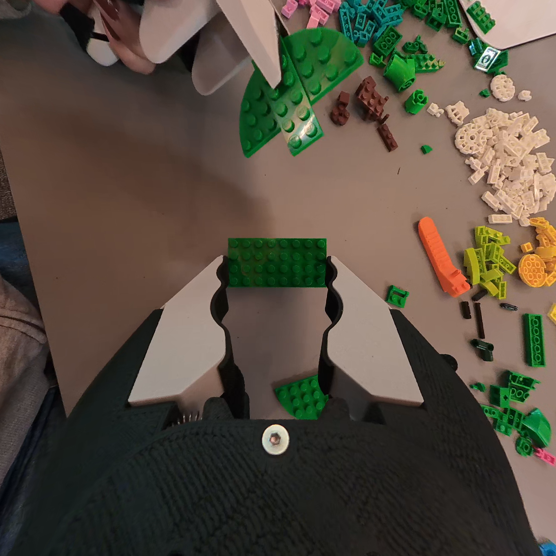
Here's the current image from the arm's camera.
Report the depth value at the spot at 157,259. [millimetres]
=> 162 millimetres
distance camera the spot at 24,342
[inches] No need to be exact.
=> 8 inches
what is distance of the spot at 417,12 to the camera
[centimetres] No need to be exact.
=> 23 centimetres
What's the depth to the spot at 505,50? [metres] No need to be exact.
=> 0.26 metres
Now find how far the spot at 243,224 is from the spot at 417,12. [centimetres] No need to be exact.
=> 28 centimetres
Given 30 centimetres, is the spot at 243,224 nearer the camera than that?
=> yes
